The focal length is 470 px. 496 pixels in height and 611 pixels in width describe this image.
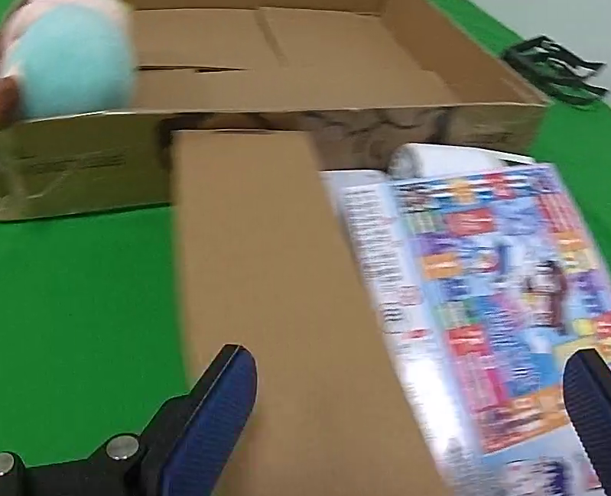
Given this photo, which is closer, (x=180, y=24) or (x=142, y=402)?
(x=142, y=402)

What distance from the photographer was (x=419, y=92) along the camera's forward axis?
17.98 inches

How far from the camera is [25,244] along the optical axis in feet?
0.834

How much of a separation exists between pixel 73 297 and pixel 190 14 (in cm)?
39.1

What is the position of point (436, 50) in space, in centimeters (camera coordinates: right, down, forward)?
(14.3, -22.7, 49.0)

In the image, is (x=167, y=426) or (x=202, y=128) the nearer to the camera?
(x=167, y=426)

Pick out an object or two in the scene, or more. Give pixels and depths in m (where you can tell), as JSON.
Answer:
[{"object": "long brown box", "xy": [297, 343], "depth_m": 0.185}, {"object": "black rack", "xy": [558, 59], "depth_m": 0.623}, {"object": "white roll", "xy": [444, 155], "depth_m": 0.296}, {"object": "colourful printed box", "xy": [504, 290]}, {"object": "open cardboard carton", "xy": [76, 159], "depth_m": 0.241}]

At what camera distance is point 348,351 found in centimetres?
18.6

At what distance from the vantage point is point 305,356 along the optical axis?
0.597 ft

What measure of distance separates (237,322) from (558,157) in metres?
0.415

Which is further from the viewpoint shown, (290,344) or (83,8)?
(83,8)

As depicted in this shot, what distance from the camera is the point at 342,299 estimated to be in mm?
202

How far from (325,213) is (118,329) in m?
0.125

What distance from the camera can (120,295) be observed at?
0.808 feet

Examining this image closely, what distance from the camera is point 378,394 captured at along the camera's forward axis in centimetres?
17.5

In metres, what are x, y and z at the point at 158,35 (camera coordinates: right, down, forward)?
(-0.165, -0.217, 0.446)

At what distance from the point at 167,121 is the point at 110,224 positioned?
76 mm

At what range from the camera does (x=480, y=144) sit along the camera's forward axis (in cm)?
33.5
